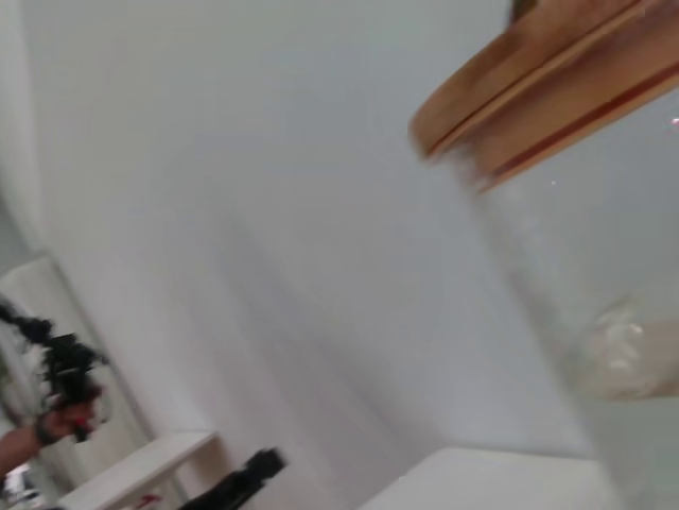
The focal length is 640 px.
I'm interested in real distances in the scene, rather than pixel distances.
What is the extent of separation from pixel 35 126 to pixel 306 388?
47.90 inches

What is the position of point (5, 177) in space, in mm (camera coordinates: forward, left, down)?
(2682, 1409, -326)

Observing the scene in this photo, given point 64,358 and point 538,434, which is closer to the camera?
point 538,434

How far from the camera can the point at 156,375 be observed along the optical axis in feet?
6.209

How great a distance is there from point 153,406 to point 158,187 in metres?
1.130

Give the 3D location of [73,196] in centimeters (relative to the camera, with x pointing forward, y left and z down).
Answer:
(177.1, 74.6, -16.6)

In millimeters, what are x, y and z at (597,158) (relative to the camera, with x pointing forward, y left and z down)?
(268, -104, -41)

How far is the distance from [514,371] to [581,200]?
43.7 cm

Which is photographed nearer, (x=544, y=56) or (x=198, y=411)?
(x=544, y=56)

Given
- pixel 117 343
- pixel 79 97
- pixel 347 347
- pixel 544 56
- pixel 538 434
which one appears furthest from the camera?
pixel 117 343

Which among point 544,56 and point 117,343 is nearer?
point 544,56

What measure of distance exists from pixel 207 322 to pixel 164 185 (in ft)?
1.021

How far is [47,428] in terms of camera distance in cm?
104.4

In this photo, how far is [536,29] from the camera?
0.528 feet

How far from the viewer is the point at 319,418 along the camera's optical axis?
111.7 centimetres

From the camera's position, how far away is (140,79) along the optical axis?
3.584ft

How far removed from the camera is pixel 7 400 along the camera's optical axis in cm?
307.5

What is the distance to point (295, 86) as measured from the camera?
0.745 meters

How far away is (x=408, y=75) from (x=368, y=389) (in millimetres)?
498

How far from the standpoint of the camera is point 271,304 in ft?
3.499

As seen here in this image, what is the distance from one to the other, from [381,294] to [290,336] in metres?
0.310

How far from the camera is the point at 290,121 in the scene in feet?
2.577

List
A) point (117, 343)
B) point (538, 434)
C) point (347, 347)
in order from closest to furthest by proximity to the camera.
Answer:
point (538, 434) < point (347, 347) < point (117, 343)
